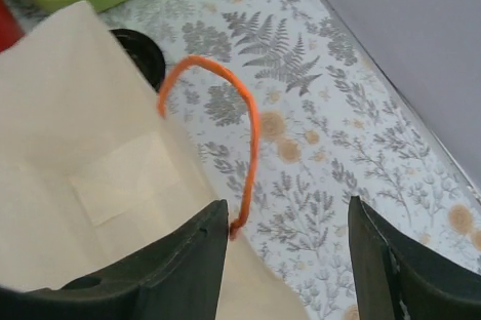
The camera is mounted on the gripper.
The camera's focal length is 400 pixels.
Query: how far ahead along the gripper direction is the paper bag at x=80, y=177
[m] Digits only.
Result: 0.180
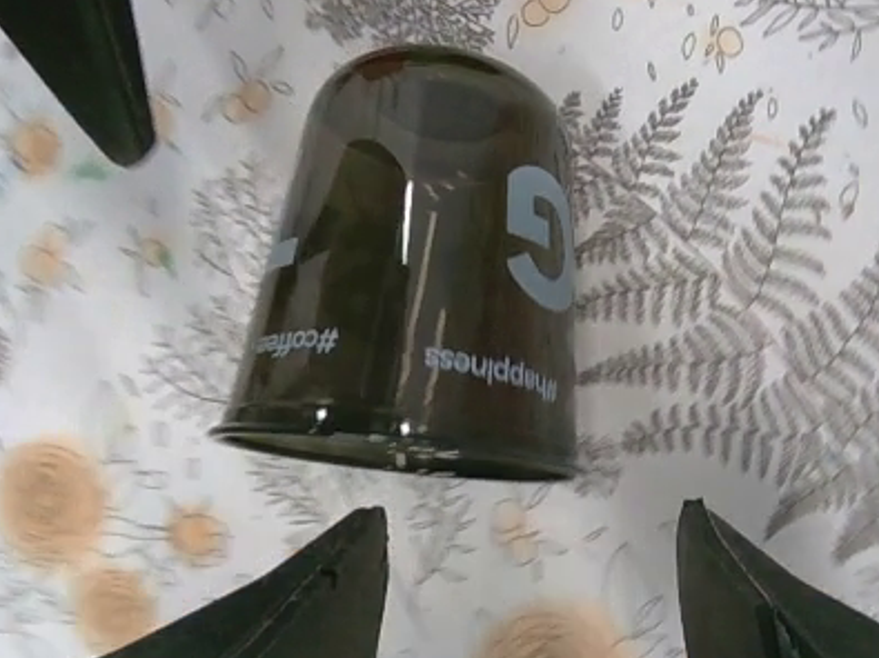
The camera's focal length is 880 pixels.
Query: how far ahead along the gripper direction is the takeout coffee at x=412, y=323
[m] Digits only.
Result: 0.040
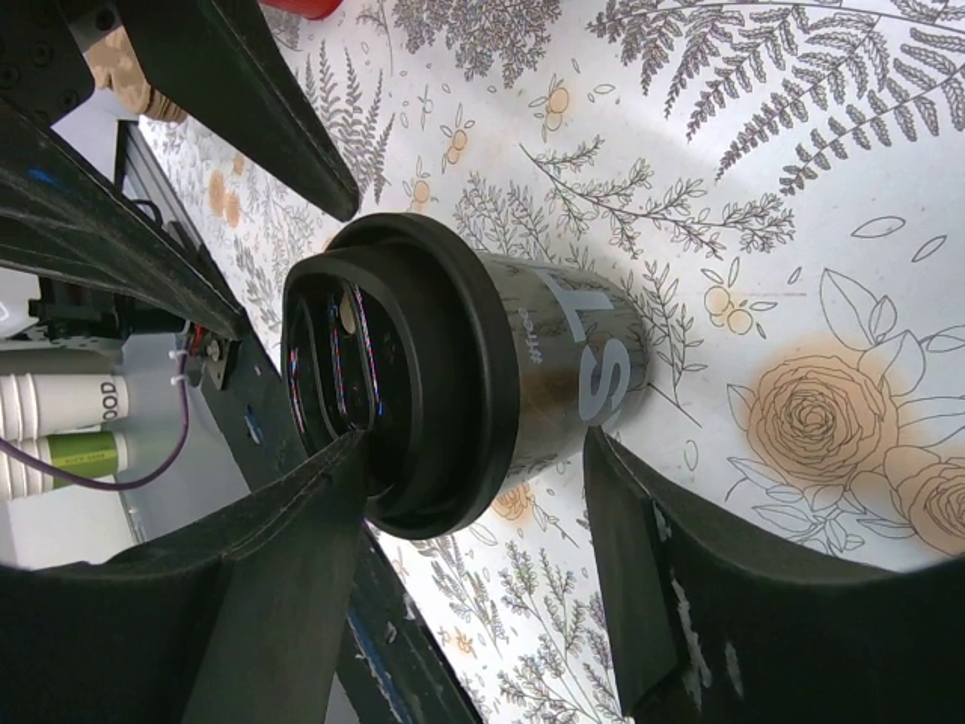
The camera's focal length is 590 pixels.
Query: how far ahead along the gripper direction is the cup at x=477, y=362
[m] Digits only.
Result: 0.008
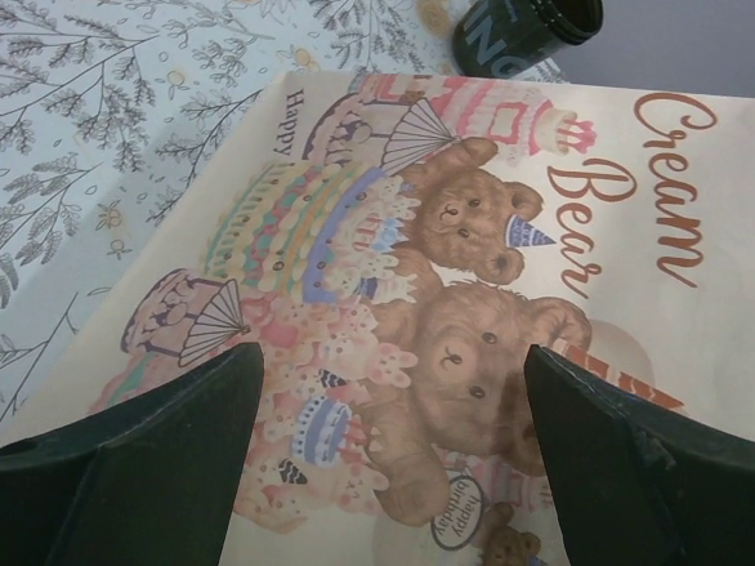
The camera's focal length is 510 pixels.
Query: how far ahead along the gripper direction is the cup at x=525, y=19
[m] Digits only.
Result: 0.321
